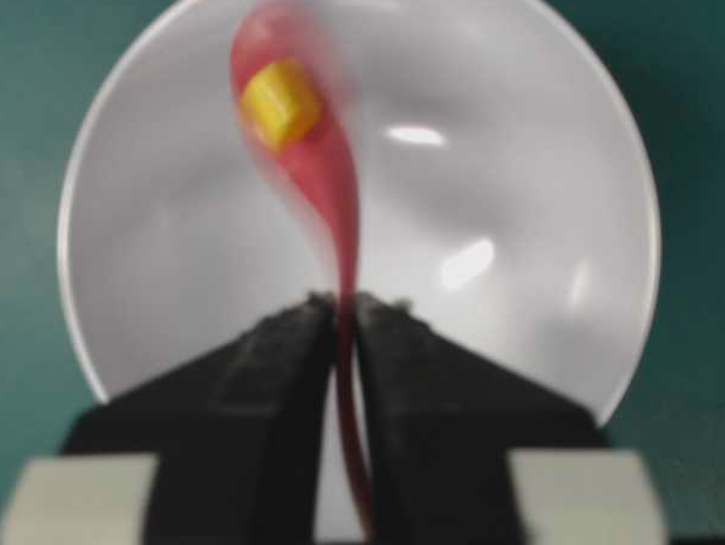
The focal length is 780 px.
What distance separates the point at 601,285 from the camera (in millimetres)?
194

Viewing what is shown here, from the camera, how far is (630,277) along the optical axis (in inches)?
7.15

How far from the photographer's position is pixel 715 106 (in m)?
0.24

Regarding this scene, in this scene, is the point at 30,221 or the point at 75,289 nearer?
the point at 75,289

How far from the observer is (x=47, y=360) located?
0.28 m

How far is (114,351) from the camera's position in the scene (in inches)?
8.45

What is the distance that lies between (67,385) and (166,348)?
75 mm

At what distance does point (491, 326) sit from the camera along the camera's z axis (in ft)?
0.77

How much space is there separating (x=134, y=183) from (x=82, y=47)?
0.09 m

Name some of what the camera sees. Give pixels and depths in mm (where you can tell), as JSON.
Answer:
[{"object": "bowl", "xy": [518, 167], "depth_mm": 225}, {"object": "block", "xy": [279, 104]}, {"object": "spoon", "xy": [327, 185]}]

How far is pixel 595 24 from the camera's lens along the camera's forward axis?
0.816 ft

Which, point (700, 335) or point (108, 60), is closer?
point (700, 335)

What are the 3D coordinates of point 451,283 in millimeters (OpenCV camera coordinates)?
(28, 3, 244)

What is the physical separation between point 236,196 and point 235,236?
1.3 centimetres

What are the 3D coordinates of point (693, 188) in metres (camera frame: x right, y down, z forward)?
(0.103, -0.026, 0.244)

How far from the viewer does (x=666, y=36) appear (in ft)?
0.80
